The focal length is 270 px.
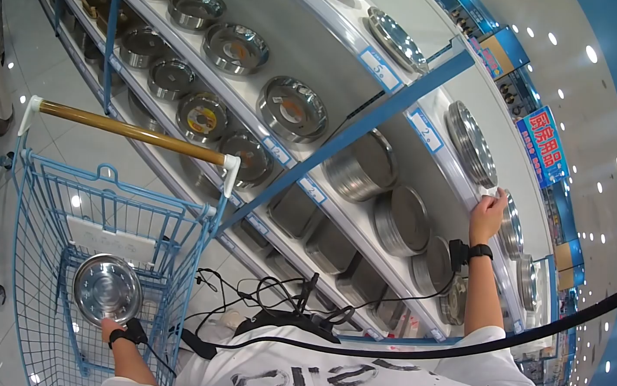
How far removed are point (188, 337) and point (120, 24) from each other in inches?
49.76

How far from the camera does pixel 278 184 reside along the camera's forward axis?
0.825 metres

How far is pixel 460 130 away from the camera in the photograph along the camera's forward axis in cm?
49.9

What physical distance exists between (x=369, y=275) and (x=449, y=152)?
77.4 cm

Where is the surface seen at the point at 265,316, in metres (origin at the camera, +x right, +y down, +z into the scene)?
(-0.080, 0.235, 0.467)

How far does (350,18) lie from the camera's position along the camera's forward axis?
0.452 meters

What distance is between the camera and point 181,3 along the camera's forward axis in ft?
2.006

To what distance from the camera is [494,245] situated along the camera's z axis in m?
0.566

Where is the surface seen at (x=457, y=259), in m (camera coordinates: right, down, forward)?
(0.316, 0.135, 0.489)

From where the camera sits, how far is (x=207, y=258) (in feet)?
4.341

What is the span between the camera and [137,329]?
0.462m

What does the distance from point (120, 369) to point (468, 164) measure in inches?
32.99

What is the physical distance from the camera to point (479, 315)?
0.369 meters

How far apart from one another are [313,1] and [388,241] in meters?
0.687

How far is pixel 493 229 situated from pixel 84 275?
3.441 feet

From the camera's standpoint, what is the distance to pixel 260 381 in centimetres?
23.4

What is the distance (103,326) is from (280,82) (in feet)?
2.659

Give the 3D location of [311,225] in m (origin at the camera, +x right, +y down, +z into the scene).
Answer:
(0.012, 0.137, 1.111)
